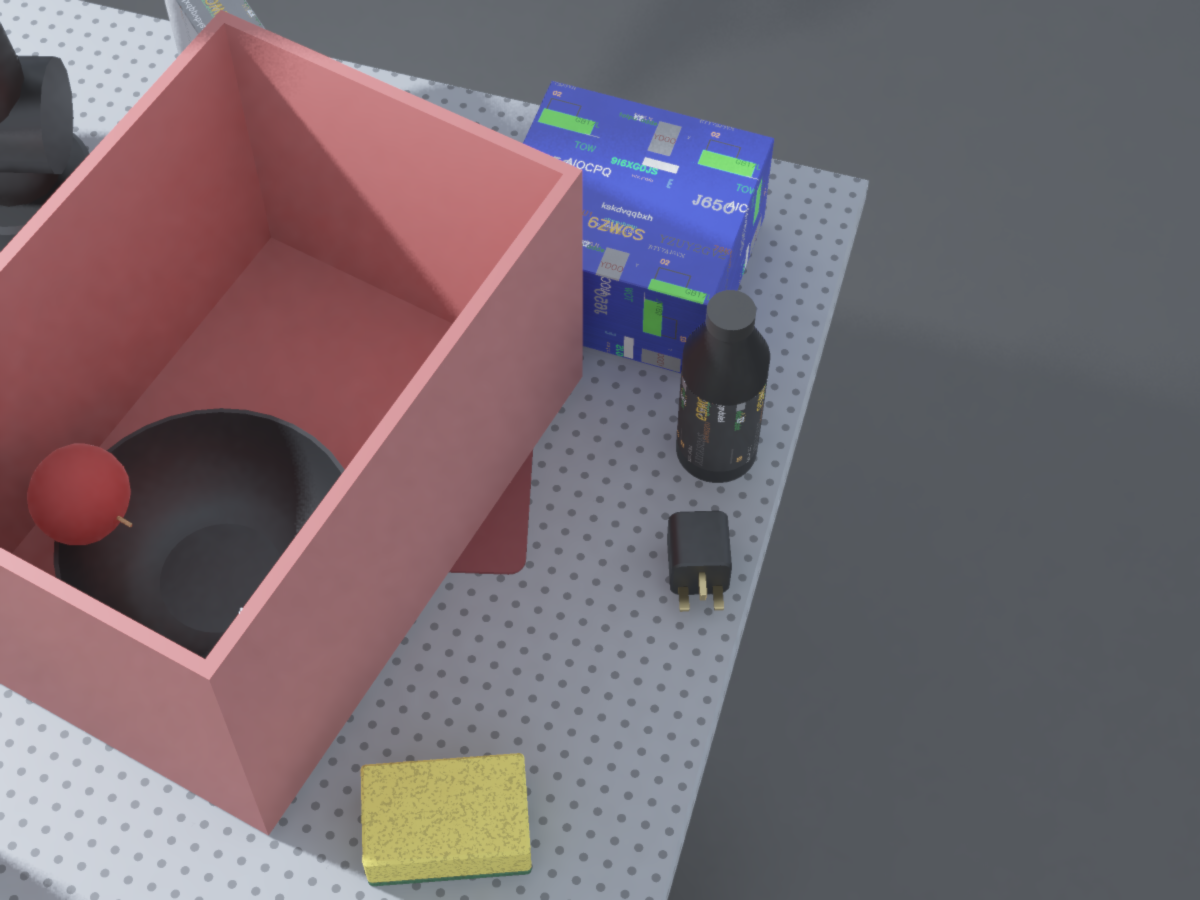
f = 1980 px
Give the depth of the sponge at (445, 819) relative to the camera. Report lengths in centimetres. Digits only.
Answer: 115
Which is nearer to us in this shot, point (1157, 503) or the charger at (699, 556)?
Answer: charger at (699, 556)
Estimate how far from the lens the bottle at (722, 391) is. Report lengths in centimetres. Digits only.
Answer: 122
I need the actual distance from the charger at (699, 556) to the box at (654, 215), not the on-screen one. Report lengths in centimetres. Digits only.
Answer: 24
